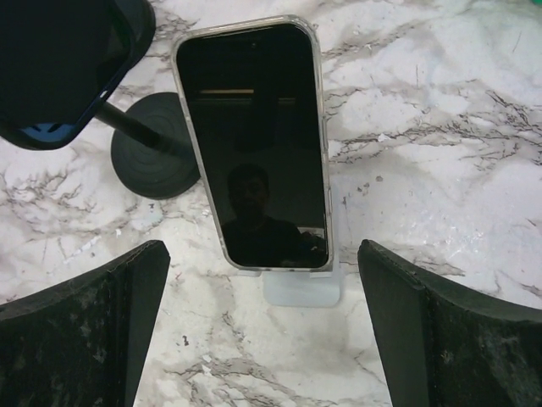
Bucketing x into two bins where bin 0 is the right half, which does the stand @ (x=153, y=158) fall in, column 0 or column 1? Column 1
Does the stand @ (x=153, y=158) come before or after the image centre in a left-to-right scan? Before
